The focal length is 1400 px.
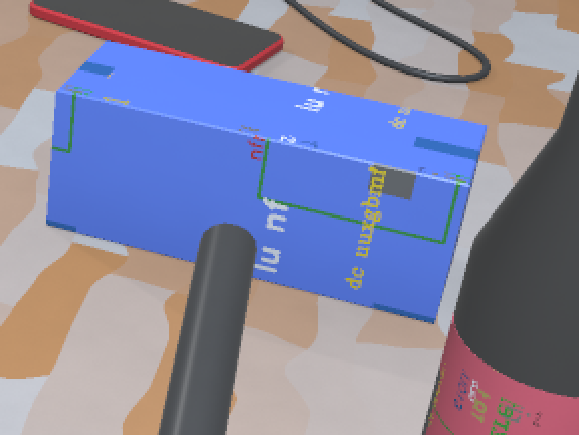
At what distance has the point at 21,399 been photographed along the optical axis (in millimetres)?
534

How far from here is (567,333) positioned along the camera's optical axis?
380 millimetres

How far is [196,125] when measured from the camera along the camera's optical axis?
613mm

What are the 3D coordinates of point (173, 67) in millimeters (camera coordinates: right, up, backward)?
(-54, 70, -661)

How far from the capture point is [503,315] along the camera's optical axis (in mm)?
388

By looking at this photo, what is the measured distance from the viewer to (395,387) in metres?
0.58

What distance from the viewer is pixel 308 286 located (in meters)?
0.64

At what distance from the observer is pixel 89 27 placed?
2.823 ft

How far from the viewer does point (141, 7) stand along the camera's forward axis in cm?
89.6

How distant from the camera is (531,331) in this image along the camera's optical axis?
1.258 feet
